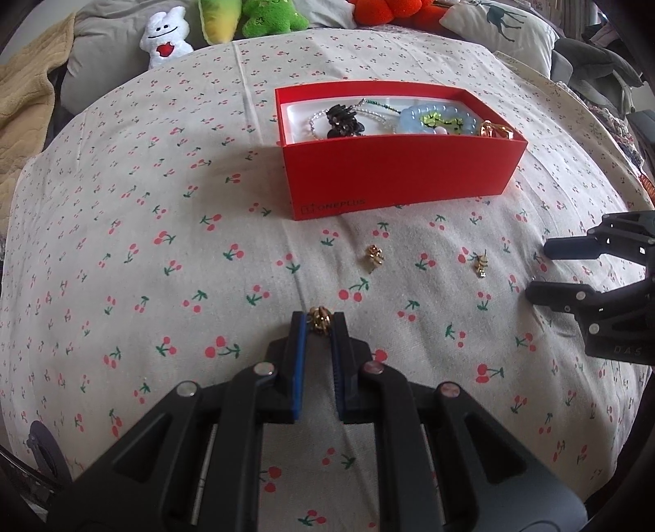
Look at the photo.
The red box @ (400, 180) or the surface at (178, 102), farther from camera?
the surface at (178, 102)
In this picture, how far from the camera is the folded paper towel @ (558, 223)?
folded paper towel not found
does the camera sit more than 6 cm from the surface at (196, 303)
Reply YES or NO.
YES
